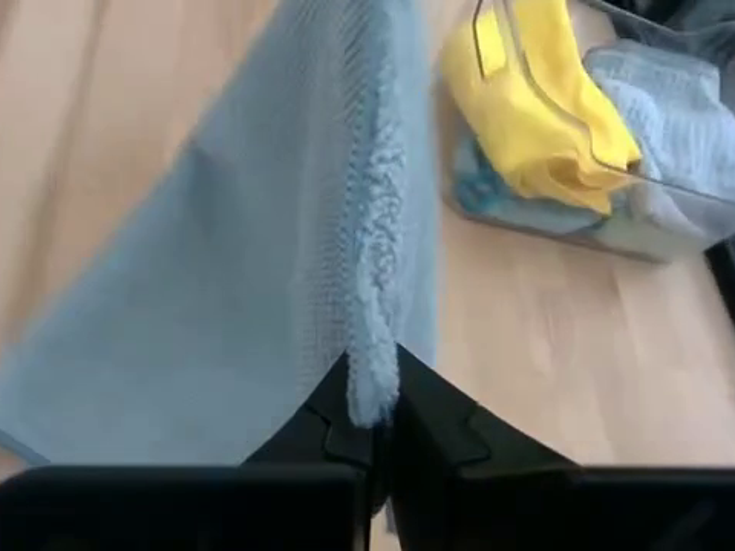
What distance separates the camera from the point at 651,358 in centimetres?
36.7

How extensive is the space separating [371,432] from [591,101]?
340 mm

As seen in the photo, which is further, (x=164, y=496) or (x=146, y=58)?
(x=146, y=58)

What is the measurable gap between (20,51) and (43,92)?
0.101 ft

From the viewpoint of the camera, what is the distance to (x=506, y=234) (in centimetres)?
35.8

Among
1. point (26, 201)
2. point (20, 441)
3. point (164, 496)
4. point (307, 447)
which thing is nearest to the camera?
point (164, 496)

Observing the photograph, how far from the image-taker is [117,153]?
259 millimetres

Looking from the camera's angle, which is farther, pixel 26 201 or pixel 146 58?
pixel 146 58

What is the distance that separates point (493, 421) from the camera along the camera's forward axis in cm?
7.1

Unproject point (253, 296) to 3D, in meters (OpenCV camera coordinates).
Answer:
(-0.054, 0.010, 0.231)

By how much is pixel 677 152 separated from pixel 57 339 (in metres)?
0.404

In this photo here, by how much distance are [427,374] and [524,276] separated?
277 mm

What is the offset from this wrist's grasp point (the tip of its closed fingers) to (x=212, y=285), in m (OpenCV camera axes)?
(-0.077, -0.014, 0.128)

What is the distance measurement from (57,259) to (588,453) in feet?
1.035

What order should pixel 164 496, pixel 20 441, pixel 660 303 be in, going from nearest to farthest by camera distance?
pixel 164 496 → pixel 20 441 → pixel 660 303

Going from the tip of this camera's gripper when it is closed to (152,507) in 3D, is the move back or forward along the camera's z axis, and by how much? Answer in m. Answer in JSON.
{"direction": "back", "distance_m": 0.076}

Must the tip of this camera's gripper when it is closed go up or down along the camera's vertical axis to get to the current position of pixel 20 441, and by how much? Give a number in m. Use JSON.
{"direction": "down", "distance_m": 0.049}

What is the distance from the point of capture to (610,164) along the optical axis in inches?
12.61

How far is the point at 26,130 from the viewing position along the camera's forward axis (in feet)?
0.795

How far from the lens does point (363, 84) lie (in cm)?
10.5

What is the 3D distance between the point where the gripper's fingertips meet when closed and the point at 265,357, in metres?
0.135

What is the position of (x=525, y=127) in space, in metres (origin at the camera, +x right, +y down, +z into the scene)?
(0.094, -0.089, 0.307)

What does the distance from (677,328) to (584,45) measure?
0.295m

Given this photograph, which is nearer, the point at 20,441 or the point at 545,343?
the point at 20,441

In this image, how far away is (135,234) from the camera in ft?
0.793

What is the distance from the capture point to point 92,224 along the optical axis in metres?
0.238

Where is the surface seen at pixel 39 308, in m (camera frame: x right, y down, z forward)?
(-0.150, 0.015, 0.211)
